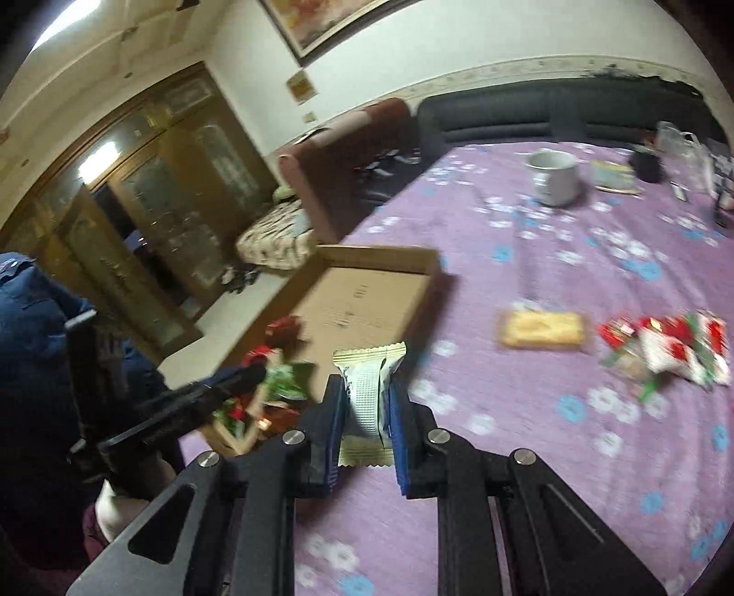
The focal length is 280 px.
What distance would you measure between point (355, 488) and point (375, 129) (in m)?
1.72

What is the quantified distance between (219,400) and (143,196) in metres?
3.16

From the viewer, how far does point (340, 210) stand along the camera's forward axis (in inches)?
56.91

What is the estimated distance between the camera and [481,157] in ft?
1.78

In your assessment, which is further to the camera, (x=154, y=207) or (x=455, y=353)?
(x=154, y=207)

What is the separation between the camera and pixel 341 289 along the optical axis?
1.255 feet

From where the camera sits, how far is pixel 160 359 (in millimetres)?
2441

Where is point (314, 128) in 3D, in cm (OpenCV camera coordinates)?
(-49.2, -170.4, 223.2)

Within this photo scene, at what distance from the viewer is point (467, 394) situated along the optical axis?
0.21 meters

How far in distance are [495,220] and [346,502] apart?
380 mm

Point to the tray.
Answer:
[431, 268]

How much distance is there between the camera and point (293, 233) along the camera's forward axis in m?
1.84

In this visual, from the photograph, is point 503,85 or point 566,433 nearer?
point 566,433

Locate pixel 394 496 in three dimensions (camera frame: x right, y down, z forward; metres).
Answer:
(0.021, 0.140, 0.176)

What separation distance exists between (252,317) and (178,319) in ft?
2.86

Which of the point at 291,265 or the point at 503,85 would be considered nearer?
the point at 503,85

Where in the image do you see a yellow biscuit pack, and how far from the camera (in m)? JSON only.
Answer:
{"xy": [542, 330], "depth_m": 0.209}

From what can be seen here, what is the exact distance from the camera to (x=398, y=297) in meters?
0.33

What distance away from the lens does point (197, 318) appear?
107.93 inches
